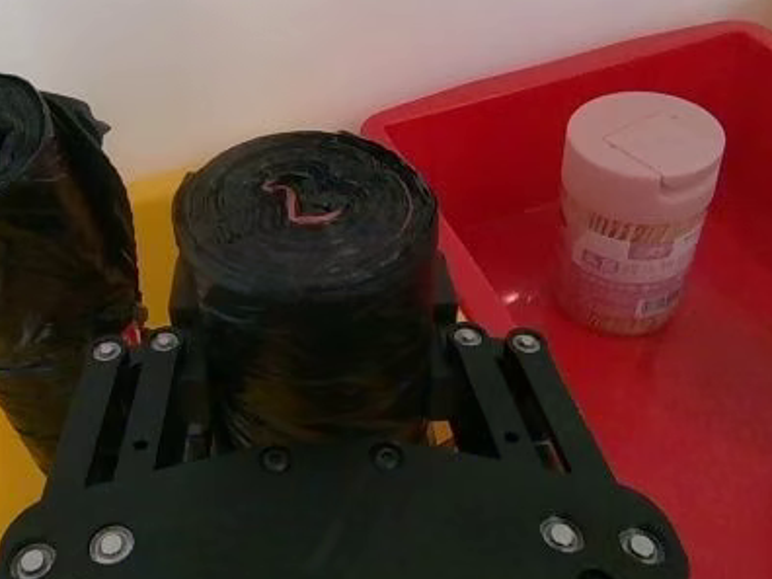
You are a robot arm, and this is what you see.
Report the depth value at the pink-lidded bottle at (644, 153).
around 259 millimeters
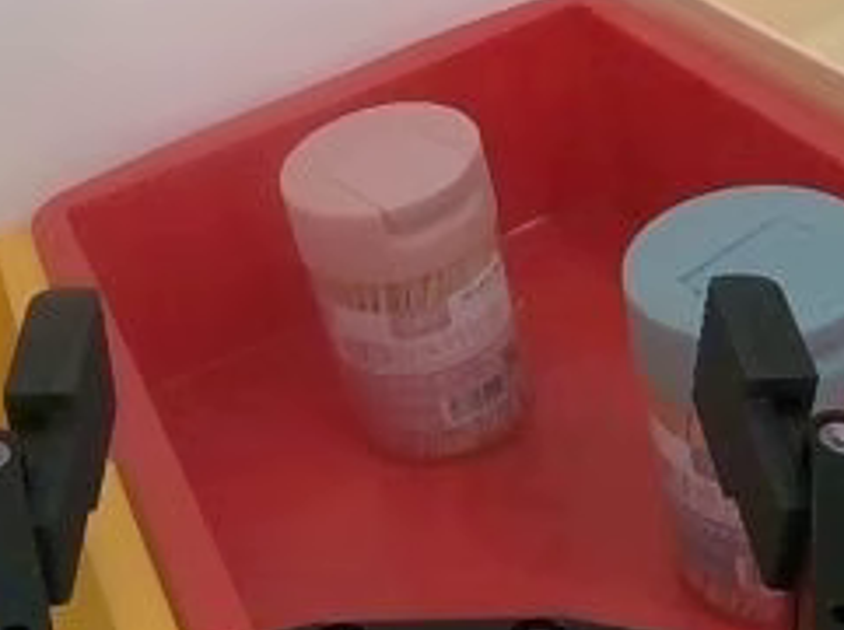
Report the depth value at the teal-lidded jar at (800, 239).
around 274 millimeters
